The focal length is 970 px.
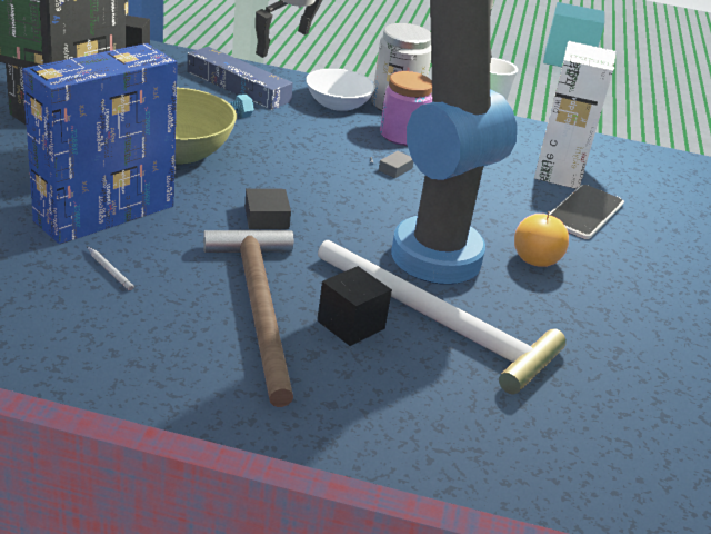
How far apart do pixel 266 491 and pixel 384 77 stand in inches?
44.60

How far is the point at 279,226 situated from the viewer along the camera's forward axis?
1275 mm

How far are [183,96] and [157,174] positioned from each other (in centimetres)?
25.2

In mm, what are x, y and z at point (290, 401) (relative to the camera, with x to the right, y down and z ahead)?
(-66, 137, 992)

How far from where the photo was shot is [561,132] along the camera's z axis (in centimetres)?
143.9

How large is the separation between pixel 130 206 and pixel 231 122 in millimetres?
238

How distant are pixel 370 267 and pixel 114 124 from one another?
35.1cm

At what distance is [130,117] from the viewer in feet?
3.832

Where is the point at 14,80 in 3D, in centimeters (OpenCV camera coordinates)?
(-49.2, -26.9, 140.3)

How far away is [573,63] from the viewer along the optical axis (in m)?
1.381

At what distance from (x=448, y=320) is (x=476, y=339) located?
40mm

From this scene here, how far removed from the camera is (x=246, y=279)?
46.20 inches

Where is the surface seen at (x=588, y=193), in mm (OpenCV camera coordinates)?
(349, -111, 1455)

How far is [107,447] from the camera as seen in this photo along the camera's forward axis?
0.553m

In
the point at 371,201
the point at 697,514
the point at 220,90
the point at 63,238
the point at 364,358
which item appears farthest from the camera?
the point at 220,90

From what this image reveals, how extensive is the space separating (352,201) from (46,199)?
0.416m

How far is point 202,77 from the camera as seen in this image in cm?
163.9

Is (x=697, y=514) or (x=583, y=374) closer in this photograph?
(x=697, y=514)

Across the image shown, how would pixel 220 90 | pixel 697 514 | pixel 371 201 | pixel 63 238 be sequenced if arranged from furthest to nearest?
pixel 220 90 → pixel 371 201 → pixel 63 238 → pixel 697 514

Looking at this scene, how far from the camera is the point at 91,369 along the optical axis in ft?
3.300

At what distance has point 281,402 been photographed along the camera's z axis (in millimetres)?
990

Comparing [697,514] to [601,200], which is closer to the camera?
[697,514]
